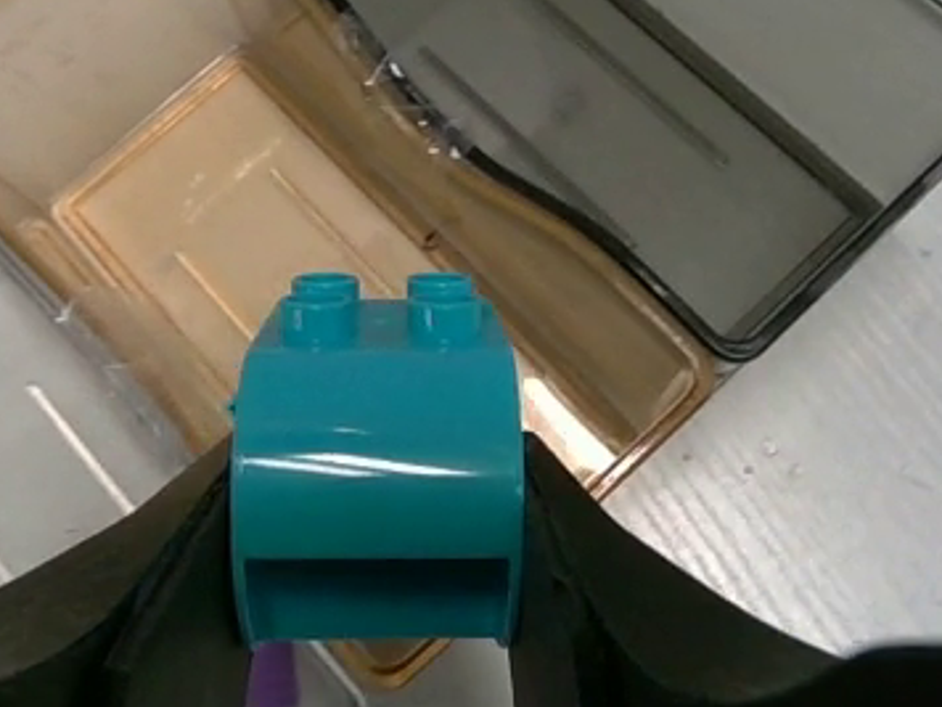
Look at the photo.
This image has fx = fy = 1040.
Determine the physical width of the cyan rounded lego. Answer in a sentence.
Edge to edge, the cyan rounded lego spans 33 mm.
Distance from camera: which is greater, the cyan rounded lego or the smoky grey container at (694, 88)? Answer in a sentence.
Comparing the cyan rounded lego with the smoky grey container at (694, 88), the object at greater depth is the smoky grey container.
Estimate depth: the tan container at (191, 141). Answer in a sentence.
The range from the camera to the tan container at (191, 141) is 273 mm.
